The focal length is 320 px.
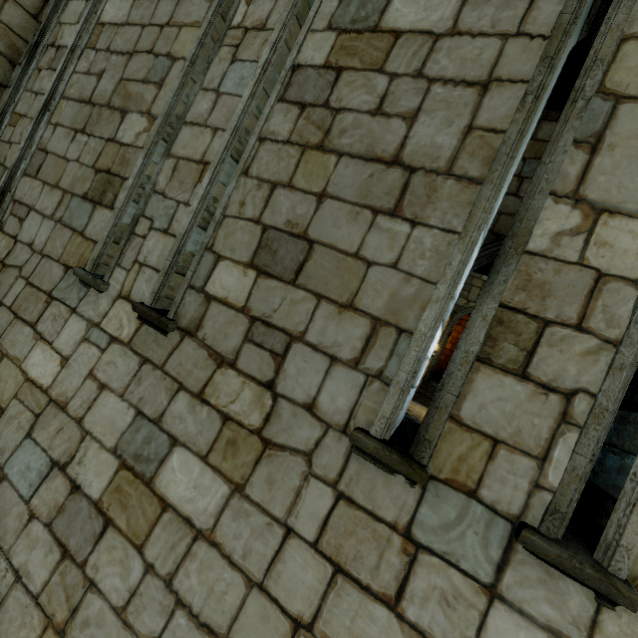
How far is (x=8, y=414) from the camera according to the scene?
291 centimetres

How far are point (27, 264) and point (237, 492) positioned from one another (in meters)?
3.56

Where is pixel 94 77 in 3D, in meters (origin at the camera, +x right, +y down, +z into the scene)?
(-2.72, -2.92, 3.86)

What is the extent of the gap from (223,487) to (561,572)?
193cm

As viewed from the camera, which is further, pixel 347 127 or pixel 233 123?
pixel 233 123

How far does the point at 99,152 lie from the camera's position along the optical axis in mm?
3557

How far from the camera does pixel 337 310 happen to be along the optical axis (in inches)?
88.4

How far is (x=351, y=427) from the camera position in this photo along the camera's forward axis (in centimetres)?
206

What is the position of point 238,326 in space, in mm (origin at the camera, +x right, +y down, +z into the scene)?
(-629, 59, 2502)

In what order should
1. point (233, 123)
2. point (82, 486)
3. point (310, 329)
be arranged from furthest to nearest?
point (233, 123), point (82, 486), point (310, 329)

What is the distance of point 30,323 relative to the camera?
325cm

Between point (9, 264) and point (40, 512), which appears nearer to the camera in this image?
point (40, 512)

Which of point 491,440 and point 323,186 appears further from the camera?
point 323,186

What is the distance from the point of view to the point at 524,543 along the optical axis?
1.60 metres

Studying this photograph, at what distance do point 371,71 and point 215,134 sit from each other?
57.7 inches

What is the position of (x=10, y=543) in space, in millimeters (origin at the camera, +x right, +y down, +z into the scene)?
(-2378, 1733, 2459)

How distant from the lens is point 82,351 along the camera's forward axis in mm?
2924

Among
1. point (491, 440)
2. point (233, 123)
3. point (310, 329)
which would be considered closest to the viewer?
point (491, 440)

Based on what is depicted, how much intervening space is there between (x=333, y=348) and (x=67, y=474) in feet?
7.76

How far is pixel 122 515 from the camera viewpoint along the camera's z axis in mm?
2289

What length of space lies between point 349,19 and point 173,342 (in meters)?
3.08

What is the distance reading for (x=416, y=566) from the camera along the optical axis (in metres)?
1.74

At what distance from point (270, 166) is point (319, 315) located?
4.50ft
